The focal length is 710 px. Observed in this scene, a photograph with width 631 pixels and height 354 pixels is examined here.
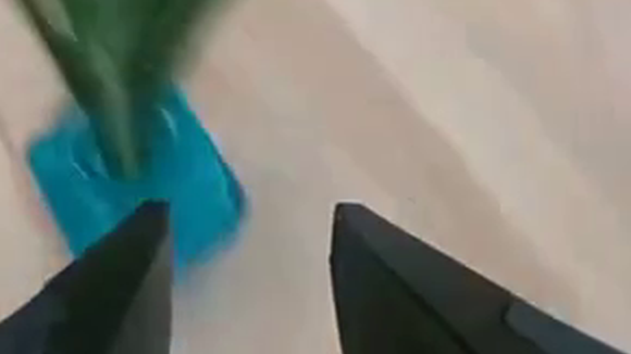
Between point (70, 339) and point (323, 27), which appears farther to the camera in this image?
point (323, 27)

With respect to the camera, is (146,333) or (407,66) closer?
(146,333)

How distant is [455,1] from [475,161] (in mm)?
97

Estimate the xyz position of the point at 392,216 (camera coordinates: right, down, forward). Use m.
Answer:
(0.036, 0.018, 0.360)

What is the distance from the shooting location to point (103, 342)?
2.45 inches

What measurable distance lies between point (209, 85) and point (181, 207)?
141 millimetres

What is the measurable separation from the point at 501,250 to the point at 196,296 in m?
0.147

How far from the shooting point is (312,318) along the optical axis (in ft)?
1.104

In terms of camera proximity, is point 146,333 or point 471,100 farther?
point 471,100

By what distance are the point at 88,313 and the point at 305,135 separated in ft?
0.996

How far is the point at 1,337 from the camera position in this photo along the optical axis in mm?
61

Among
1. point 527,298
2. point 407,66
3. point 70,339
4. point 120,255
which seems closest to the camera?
point 70,339

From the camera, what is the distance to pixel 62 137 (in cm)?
24.3

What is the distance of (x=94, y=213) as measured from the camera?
0.238 m

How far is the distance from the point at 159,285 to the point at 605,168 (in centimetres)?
33.9

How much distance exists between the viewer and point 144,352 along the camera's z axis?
0.077m

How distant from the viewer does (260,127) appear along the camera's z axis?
0.367 m

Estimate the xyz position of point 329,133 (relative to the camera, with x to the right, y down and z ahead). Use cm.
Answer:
(0.6, -2.3, 37.1)

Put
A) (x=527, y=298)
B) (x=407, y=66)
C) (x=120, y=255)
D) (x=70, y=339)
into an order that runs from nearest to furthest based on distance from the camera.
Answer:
1. (x=70, y=339)
2. (x=120, y=255)
3. (x=527, y=298)
4. (x=407, y=66)

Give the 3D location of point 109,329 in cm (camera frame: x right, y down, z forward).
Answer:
(-1.9, 1.4, 6.4)

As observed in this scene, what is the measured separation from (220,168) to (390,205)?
0.415 ft

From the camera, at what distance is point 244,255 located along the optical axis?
342 millimetres

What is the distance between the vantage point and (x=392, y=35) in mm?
396
